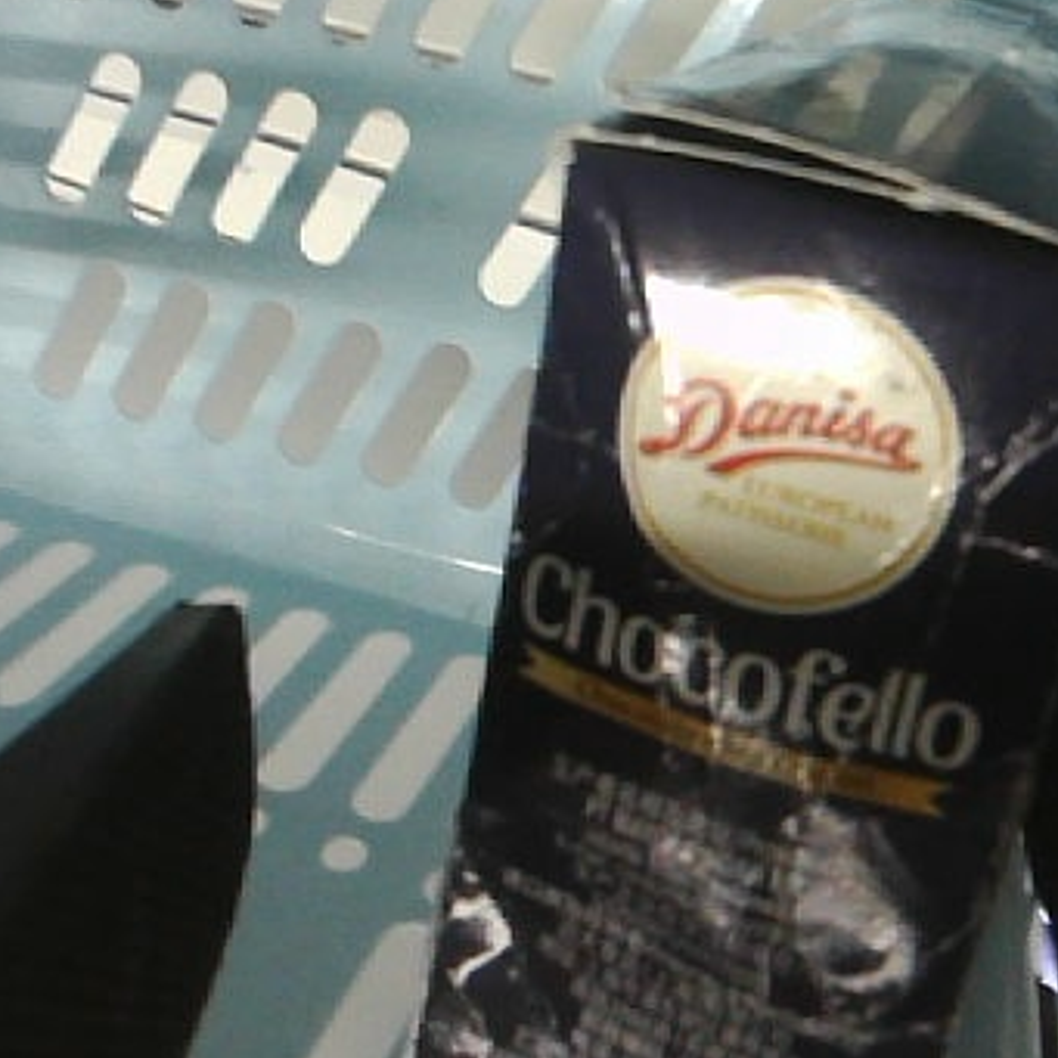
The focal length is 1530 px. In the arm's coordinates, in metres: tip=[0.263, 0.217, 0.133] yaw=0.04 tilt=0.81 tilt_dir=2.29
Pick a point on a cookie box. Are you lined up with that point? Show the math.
Cookie box: at (783, 721)
Where the gripper would land if lowered straight down: (631, 710)
Offset right in the picture ≈ 0.020 m
Offset up in the picture ≈ 0.000 m
Picture right, in the arm's axes = (cos(yaw), sin(yaw)) = (cos(0.04), sin(0.04)) = (0.999, 0.040)
Picture up, in the arm's axes = (-sin(yaw), cos(yaw)) = (-0.040, 0.999)
Move = offset right × picture right + offset up × picture up = 0.020 × (0.999, 0.040) + 0.000 × (-0.040, 0.999) = (0.020, 0.001) m
Target = tip + move = (0.263, 0.217) + (0.020, 0.001) = (0.283, 0.218) m
Distance to move = √(0.020² + 0.001²) = 0.02002 m
Lined up (within 0.02 m)? 0.02002 ≥ 0.02, so no
